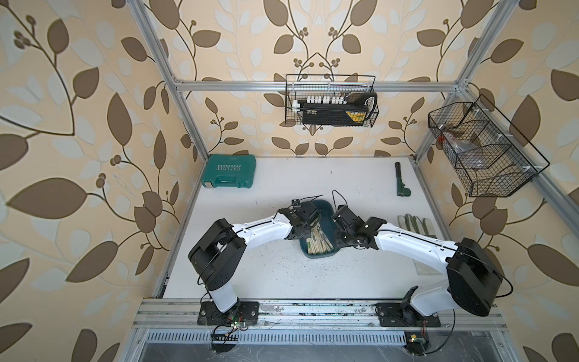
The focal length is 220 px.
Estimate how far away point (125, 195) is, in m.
0.708
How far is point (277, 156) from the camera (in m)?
1.263
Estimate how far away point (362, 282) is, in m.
0.843
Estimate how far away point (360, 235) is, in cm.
62.0
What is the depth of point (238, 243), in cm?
47.0
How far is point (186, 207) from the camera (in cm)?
108.3
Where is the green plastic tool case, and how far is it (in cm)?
(236, 170), 110.4 cm
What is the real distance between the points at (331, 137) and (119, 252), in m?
0.973
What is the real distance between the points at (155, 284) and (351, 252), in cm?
77.6
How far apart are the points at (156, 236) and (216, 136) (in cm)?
55.0
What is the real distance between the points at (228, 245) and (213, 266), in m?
0.053
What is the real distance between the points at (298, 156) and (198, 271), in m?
0.883
